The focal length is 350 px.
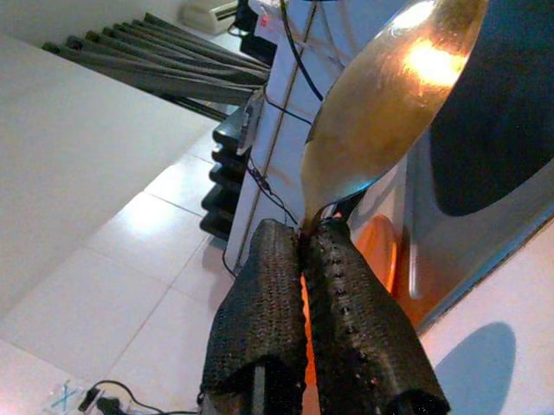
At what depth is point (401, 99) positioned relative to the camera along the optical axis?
0.09 meters

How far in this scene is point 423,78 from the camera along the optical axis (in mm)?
89

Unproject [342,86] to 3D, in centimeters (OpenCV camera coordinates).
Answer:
(1.9, -3.4, 9.9)

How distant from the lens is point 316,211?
0.321ft

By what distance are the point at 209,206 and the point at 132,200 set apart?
12.59 inches

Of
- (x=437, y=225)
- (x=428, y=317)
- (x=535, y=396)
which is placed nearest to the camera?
(x=535, y=396)

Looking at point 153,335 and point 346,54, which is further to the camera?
point 153,335

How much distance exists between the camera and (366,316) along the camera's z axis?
0.06 m

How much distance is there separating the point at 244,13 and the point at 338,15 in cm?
17.4

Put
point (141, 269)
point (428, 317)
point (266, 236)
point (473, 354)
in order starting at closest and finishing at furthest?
point (266, 236), point (473, 354), point (428, 317), point (141, 269)

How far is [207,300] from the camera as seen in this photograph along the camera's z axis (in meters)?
0.90

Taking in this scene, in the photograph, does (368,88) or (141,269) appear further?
(141,269)

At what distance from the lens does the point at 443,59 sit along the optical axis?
0.290ft

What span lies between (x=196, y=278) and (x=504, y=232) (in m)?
0.86

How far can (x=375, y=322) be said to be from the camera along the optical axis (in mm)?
61

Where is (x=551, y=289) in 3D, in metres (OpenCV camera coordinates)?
(0.095, 0.029, 0.121)

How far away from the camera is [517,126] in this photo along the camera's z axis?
0.40 metres

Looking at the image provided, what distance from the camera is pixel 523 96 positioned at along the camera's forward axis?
1.317 ft

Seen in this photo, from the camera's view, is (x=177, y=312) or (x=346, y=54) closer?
(x=346, y=54)

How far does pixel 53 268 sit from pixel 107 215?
20.1 cm

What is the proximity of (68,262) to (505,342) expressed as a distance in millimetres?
997

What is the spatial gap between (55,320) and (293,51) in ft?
2.57

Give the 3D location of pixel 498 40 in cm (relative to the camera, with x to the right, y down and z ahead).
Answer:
(25.4, -18.8, 39.8)
